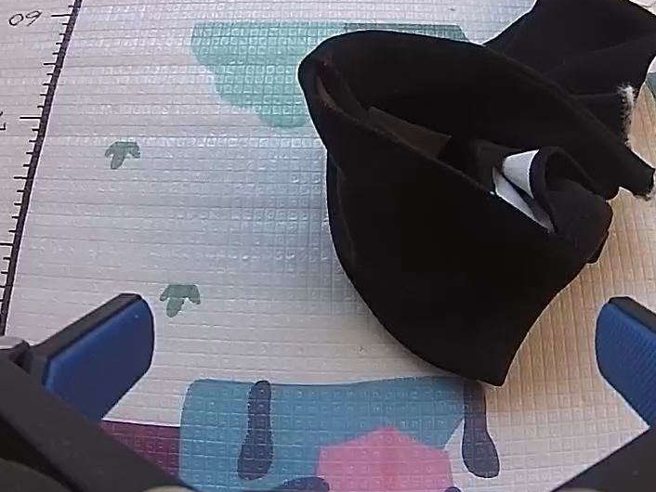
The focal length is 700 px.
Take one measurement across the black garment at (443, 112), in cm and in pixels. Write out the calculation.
Physical size ≈ 18.9 cm
Opposite edges: (342, 35), (605, 237)
Apparent size = √((605 − 342)² + (237 − 35)²) = 332 px
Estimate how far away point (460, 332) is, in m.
0.393
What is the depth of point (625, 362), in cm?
12.4
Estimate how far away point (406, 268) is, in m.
0.396
